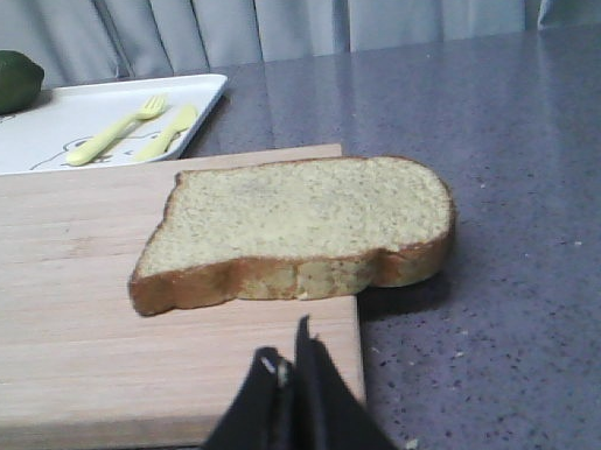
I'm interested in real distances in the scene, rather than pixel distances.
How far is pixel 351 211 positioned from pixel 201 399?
0.113 metres

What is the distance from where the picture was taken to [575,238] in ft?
0.952

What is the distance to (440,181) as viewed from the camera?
289 millimetres

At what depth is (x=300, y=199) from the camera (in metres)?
0.283

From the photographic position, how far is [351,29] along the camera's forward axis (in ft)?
2.357

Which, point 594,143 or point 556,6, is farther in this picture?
point 556,6

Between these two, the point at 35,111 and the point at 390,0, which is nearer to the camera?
the point at 35,111

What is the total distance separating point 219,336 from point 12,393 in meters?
0.077

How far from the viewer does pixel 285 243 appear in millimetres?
246

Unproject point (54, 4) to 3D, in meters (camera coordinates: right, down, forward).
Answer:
(-0.304, -0.272, 0.708)

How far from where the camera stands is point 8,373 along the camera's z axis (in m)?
0.216

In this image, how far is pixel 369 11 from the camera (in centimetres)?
70.6

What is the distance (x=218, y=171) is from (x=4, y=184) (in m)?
0.172

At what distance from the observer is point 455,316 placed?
0.807 ft

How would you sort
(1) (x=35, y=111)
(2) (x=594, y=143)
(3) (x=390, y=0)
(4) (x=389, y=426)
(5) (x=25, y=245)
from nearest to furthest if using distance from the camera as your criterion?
1. (4) (x=389, y=426)
2. (5) (x=25, y=245)
3. (2) (x=594, y=143)
4. (1) (x=35, y=111)
5. (3) (x=390, y=0)

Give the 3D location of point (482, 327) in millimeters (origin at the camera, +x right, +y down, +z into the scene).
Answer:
(74, 42, 238)

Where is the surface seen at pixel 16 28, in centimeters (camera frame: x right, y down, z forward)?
(-35.8, -24.8, 72.3)

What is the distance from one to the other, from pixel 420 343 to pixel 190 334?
9.2 centimetres

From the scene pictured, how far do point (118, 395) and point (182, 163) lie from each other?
0.219 meters

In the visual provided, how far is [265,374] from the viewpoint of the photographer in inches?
3.84

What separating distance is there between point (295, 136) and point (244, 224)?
0.717ft

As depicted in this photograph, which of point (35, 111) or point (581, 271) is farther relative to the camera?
point (35, 111)

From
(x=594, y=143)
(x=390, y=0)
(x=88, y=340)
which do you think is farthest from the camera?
(x=390, y=0)
